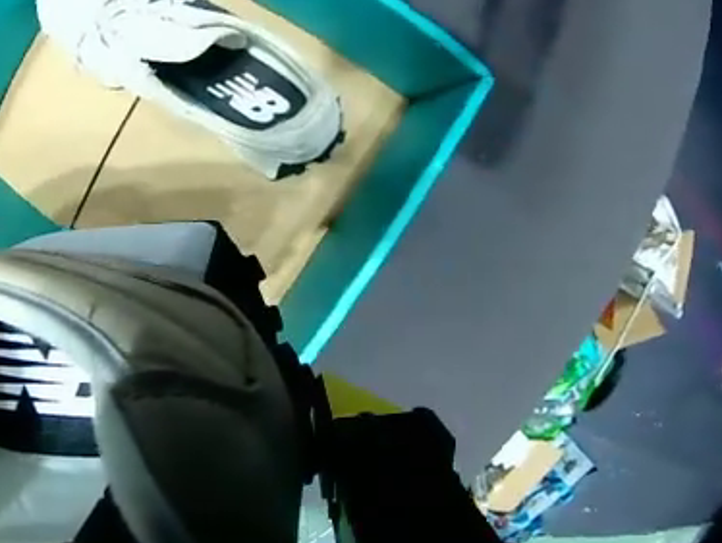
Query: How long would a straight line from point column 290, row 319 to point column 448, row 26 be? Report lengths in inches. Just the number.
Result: 12.1
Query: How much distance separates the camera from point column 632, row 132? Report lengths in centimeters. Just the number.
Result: 40.9
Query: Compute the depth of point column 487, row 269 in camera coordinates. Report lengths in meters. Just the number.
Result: 0.415
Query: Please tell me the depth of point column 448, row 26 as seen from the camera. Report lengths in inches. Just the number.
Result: 13.2
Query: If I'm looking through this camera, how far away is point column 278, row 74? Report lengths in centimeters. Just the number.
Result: 27.7
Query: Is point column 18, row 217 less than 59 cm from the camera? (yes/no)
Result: Yes
